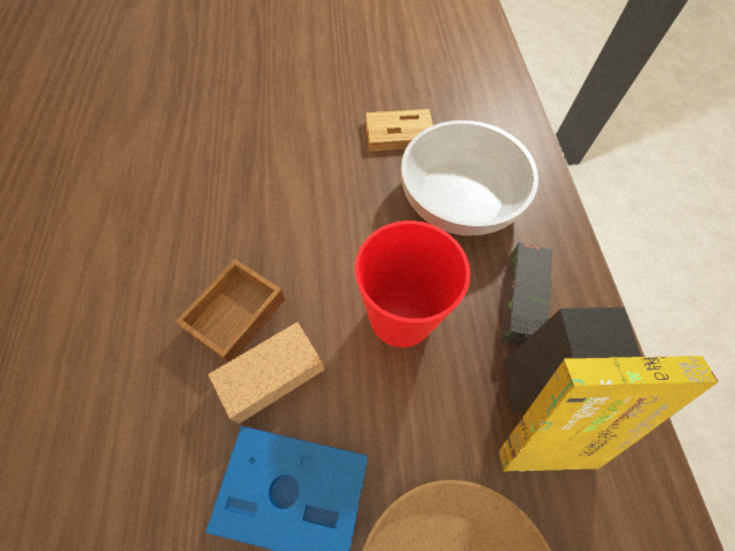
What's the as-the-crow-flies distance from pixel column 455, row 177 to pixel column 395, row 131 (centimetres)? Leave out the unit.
10.1

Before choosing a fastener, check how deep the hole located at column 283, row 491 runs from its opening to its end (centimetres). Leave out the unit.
1.2

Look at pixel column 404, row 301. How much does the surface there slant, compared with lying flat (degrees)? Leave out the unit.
0

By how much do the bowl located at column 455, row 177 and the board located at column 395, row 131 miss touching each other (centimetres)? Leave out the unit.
1.8

